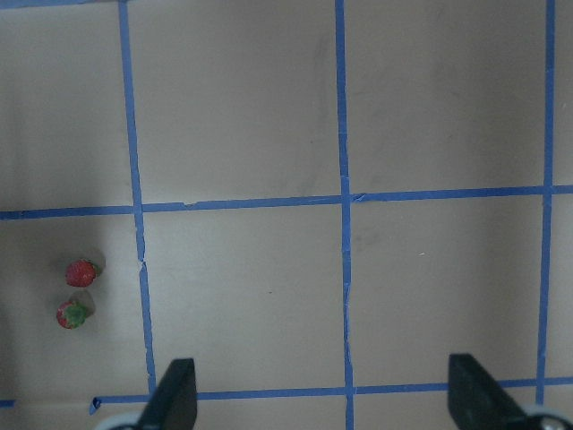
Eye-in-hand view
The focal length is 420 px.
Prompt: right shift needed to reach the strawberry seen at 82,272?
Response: no

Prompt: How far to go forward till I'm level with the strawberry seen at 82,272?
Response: ~0.301 m

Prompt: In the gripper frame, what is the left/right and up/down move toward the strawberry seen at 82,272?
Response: 0.246 m to the left, 0.037 m down

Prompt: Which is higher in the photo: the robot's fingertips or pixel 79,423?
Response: the robot's fingertips

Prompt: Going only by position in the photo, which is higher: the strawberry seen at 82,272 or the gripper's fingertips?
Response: the strawberry seen at 82,272

